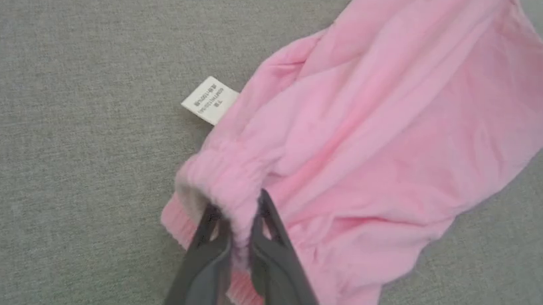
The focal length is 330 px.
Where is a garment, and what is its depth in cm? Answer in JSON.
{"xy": [395, 115], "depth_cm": 17.2}
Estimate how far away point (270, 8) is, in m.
0.235
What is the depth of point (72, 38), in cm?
19.1
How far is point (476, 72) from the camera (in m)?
0.229
